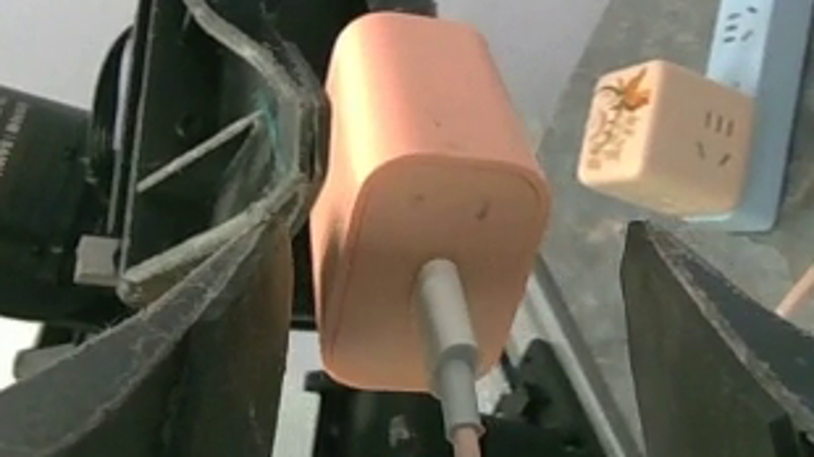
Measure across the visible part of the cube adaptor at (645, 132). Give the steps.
Physical size ≈ 7.6 cm
Endpoints: (587, 118), (747, 158)
Size in pixels = √((747 - 587)² + (158 - 118)²) = 165 px
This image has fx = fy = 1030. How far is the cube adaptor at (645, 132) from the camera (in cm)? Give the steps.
Depth = focal length · physical size / size in pixels = 1030 · 7.6 / 165 = 47.4 cm
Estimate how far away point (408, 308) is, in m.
0.147
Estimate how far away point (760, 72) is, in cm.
48.7
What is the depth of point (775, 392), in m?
0.085
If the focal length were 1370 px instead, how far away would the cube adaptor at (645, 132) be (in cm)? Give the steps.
Depth = focal length · physical size / size in pixels = 1370 · 7.6 / 165 = 63.1 cm
